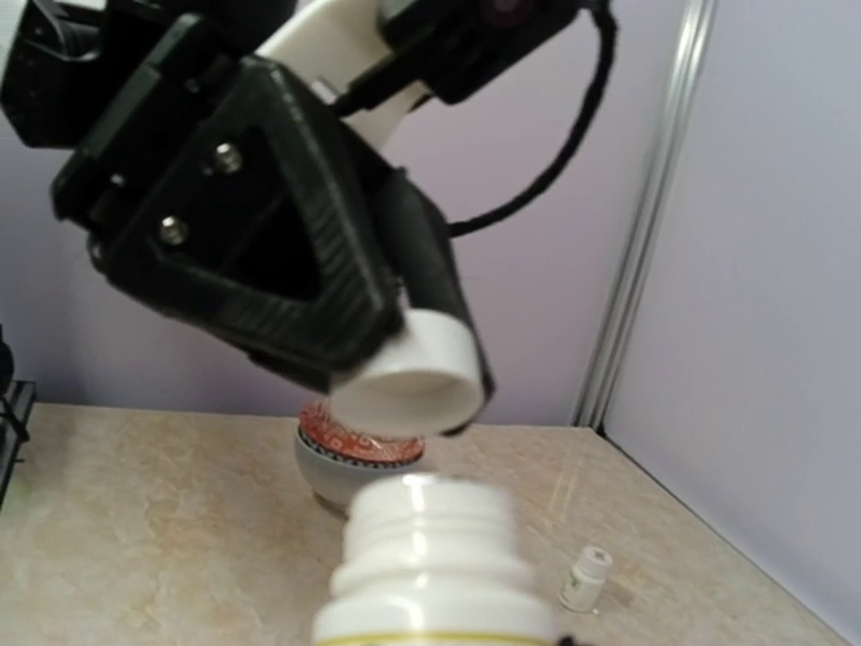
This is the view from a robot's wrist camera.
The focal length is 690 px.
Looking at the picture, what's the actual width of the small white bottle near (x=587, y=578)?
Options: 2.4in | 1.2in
1.2in
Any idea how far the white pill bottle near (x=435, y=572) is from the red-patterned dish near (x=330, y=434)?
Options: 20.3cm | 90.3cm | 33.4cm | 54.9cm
54.9cm
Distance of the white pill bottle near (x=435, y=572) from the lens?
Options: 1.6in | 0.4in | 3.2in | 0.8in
3.2in
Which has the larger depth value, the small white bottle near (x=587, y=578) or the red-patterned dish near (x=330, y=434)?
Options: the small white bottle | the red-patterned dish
the red-patterned dish
